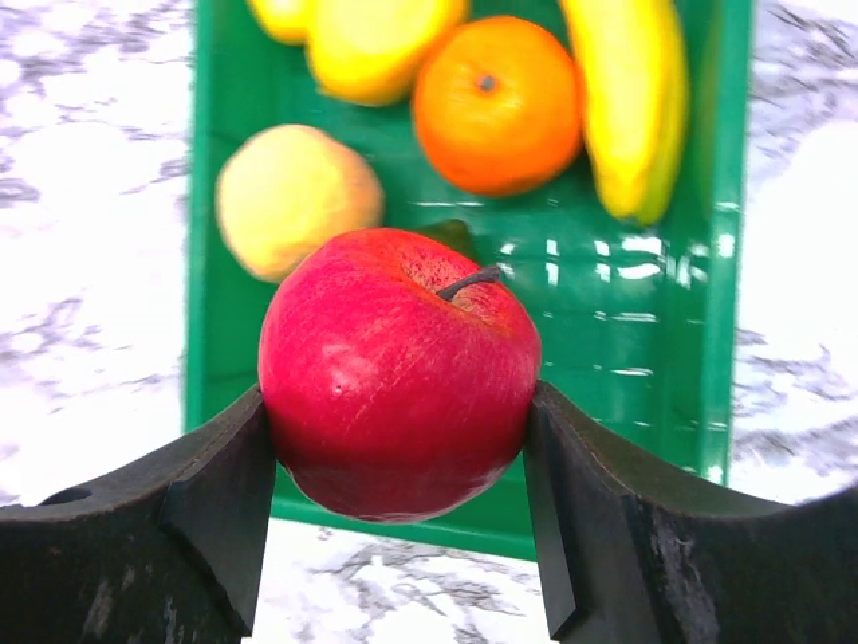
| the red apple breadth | 6.4 centimetres |
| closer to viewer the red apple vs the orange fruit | the red apple |
